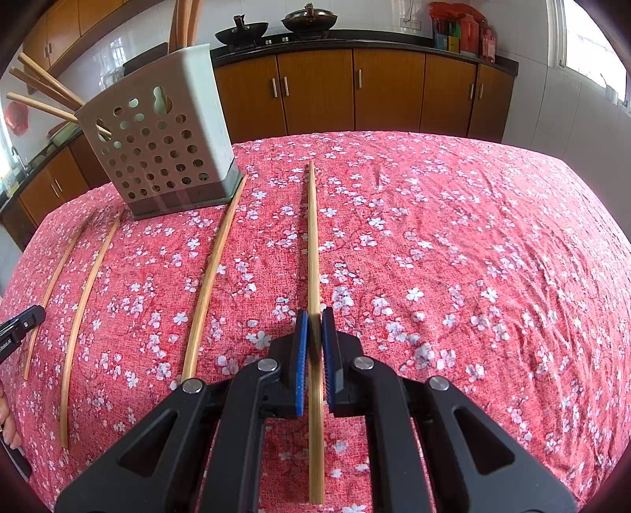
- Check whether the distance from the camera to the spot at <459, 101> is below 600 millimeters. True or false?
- false
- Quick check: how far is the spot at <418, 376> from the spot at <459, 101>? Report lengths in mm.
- 1655 millimeters
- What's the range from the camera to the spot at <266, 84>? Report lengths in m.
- 1.003 meters
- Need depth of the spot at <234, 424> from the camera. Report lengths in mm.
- 49 millimeters
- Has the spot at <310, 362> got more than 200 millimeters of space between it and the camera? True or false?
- false
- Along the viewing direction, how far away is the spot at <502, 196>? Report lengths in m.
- 0.200 meters
